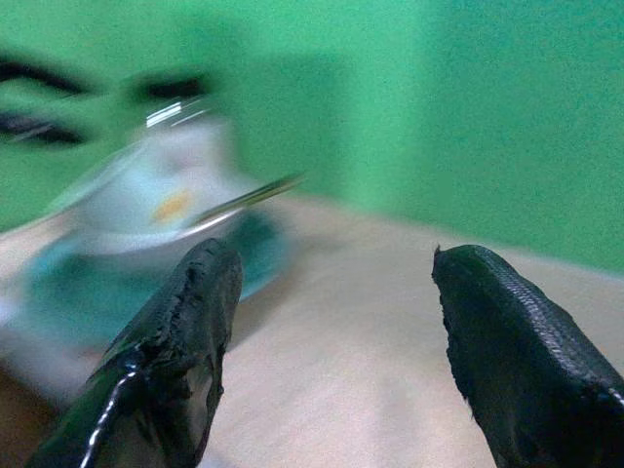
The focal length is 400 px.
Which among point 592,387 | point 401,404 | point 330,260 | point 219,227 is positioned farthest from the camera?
point 330,260

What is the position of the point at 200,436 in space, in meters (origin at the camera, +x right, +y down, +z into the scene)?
(-0.020, 0.037, 0.070)

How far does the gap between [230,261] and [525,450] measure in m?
0.07

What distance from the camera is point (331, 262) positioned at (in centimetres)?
38.9

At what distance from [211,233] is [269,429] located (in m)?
0.15

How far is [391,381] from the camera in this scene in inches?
10.18

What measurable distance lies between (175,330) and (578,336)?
65 millimetres

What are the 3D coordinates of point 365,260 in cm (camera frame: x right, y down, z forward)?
(5.4, 3.1, 39.0)

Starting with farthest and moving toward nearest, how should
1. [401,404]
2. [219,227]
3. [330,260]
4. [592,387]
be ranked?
1. [330,260]
2. [219,227]
3. [401,404]
4. [592,387]

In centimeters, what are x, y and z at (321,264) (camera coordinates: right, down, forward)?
(1.1, 3.4, 38.6)

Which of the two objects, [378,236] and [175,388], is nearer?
[175,388]

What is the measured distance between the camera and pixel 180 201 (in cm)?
33.7

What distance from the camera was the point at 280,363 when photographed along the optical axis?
27.6 centimetres

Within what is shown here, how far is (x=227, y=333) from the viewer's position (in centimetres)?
8.9

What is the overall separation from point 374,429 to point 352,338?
0.07m

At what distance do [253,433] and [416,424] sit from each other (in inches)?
3.79

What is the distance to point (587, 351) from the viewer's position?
0.198 ft

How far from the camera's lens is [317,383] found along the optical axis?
10.22 inches

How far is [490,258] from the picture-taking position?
0.277 feet

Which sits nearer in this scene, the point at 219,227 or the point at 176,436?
the point at 176,436

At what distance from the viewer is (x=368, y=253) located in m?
0.40

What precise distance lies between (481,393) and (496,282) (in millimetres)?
22

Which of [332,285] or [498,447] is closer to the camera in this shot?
[498,447]
